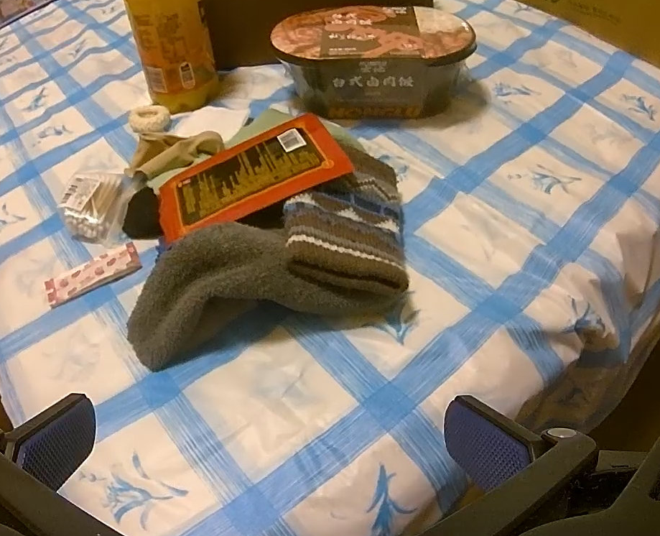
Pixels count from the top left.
Input: Figure out whether the spot at (42, 114) or the spot at (447, 157) is nearer the camera.
Output: spot at (447, 157)
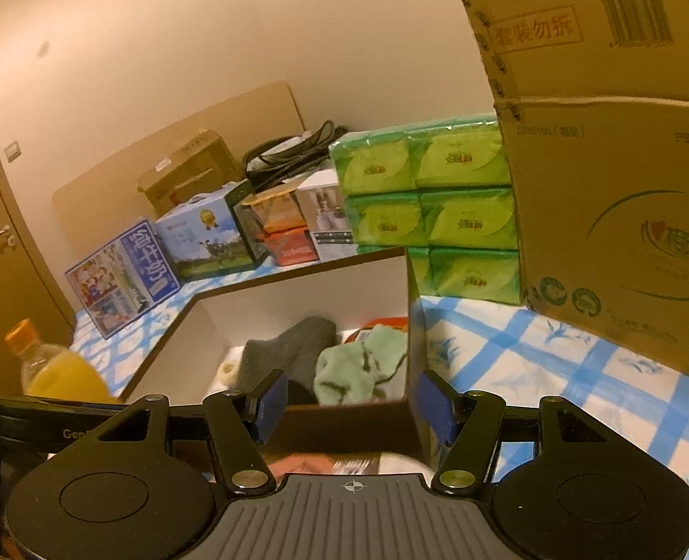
Input: Figure out whether the spot at (319, 134) or the spot at (222, 290) is nearer the camera.
Output: spot at (222, 290)
